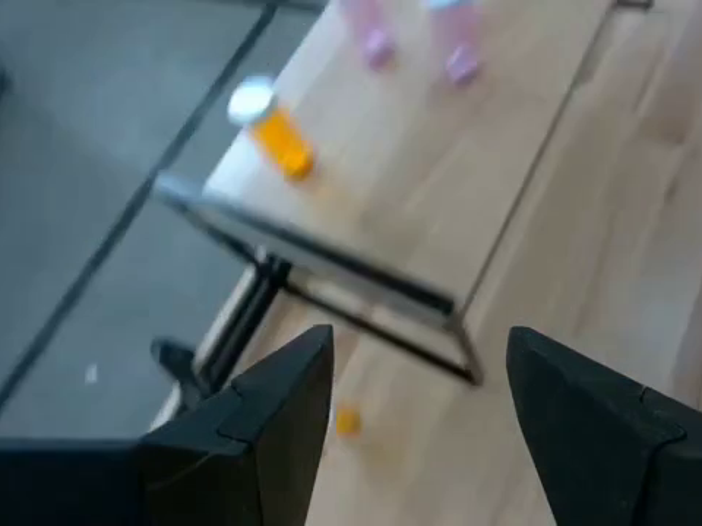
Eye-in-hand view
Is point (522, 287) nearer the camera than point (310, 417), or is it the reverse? Point (310, 417).
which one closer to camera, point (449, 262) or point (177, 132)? Point (449, 262).
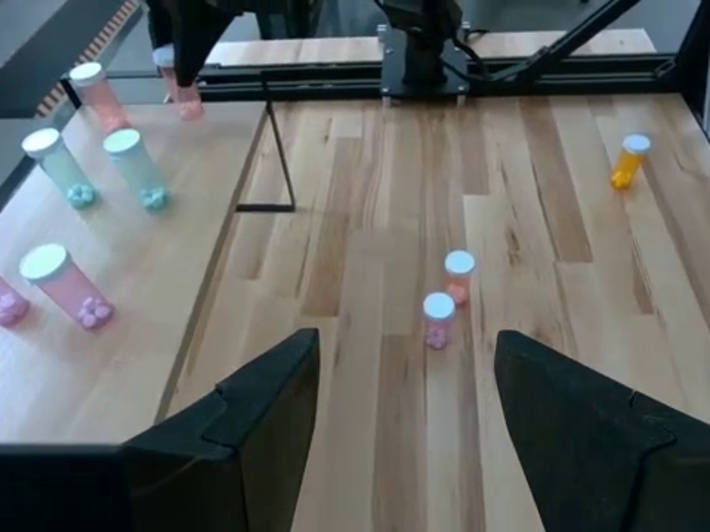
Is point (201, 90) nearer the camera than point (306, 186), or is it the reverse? Point (306, 186).
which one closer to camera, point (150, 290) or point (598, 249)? Point (150, 290).
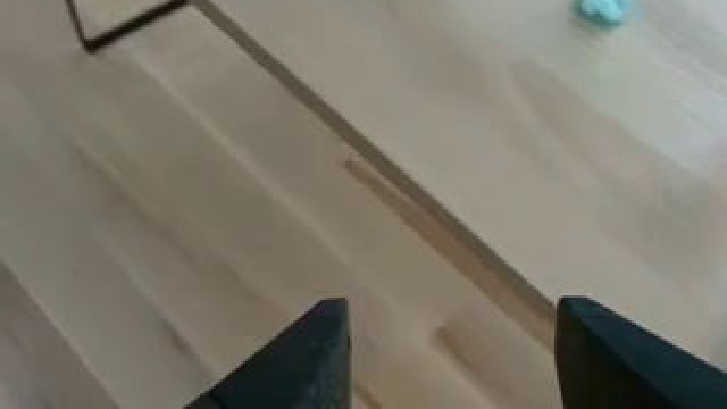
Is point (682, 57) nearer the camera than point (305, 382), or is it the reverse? Point (305, 382).
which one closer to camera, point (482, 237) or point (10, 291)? Point (482, 237).
